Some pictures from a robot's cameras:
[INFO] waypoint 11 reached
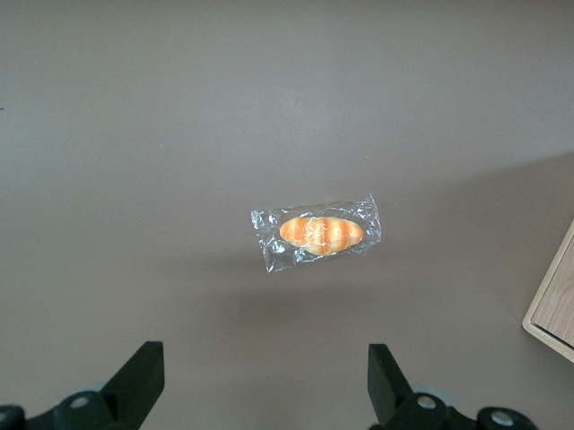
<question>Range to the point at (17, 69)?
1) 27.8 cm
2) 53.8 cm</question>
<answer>2</answer>
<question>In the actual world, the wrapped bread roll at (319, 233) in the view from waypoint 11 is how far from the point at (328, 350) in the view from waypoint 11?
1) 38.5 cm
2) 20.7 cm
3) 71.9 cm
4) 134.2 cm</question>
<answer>2</answer>
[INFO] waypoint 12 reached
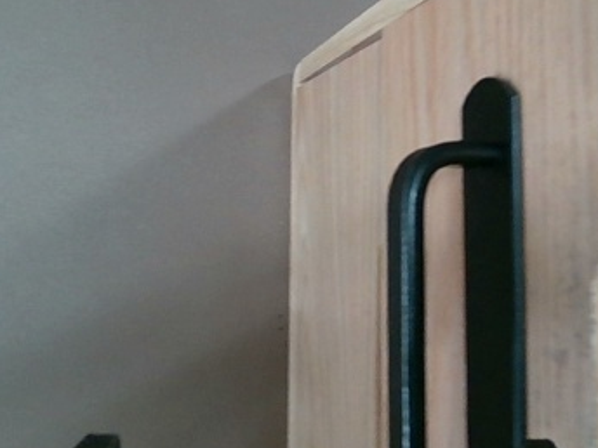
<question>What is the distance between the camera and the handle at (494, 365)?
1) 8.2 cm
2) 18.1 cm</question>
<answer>2</answer>
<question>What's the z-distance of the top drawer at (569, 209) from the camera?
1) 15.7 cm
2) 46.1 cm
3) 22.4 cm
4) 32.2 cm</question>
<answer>1</answer>
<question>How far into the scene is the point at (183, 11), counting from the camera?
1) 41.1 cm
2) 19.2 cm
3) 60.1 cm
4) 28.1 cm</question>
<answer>1</answer>
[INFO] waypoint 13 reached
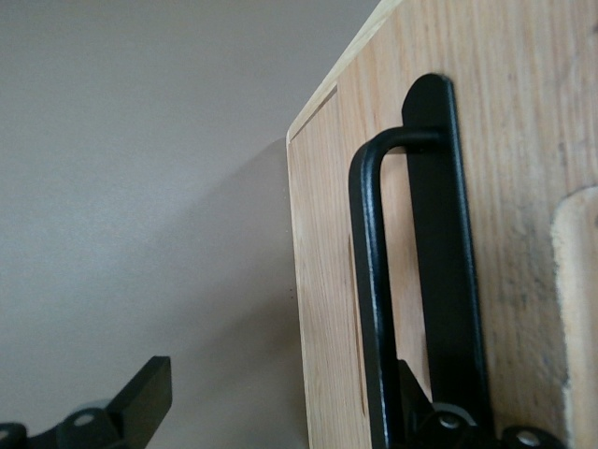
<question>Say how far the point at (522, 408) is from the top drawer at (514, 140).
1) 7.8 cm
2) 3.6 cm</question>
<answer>1</answer>
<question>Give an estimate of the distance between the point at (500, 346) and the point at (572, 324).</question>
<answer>2.5 cm</answer>
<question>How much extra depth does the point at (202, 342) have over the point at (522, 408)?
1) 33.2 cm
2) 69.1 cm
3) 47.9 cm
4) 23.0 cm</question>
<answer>4</answer>
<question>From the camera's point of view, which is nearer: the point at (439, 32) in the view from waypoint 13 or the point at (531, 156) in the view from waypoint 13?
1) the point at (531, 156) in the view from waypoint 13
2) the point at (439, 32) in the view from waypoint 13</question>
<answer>1</answer>
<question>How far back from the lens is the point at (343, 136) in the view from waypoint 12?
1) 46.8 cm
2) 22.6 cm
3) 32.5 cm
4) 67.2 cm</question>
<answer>3</answer>
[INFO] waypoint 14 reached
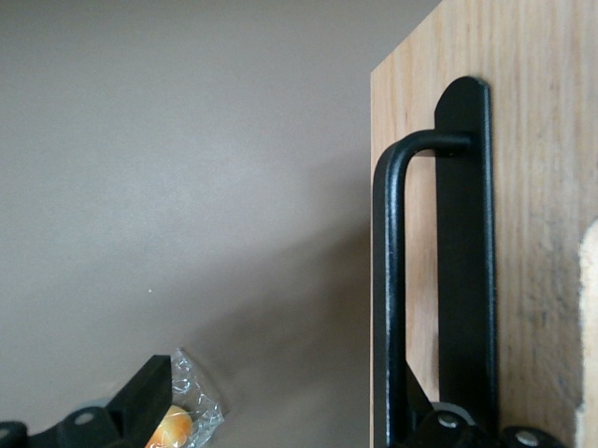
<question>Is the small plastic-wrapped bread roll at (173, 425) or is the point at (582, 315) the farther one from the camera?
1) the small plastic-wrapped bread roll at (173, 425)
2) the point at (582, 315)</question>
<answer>1</answer>
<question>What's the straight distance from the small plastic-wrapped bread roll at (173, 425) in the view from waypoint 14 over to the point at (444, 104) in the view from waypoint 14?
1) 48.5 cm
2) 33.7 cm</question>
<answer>2</answer>
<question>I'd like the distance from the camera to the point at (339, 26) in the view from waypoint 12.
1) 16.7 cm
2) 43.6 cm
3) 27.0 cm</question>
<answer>2</answer>
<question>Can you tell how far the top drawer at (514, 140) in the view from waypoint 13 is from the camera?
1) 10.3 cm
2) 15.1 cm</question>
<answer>1</answer>
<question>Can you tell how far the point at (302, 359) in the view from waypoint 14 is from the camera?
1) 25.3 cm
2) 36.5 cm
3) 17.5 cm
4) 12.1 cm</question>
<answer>2</answer>
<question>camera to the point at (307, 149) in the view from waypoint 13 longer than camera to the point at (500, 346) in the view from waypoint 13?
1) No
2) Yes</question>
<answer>2</answer>
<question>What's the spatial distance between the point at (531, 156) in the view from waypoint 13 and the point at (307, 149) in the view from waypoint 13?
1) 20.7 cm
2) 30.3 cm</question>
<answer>1</answer>
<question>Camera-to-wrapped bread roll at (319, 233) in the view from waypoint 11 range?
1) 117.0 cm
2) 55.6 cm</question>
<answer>2</answer>
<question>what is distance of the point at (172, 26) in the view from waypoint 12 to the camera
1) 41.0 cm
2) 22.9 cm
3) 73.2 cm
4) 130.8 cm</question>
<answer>1</answer>
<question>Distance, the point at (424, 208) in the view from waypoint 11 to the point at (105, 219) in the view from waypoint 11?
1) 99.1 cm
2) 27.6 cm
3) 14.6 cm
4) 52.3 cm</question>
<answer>4</answer>
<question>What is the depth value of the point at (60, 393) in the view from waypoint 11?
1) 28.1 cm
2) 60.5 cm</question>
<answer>2</answer>
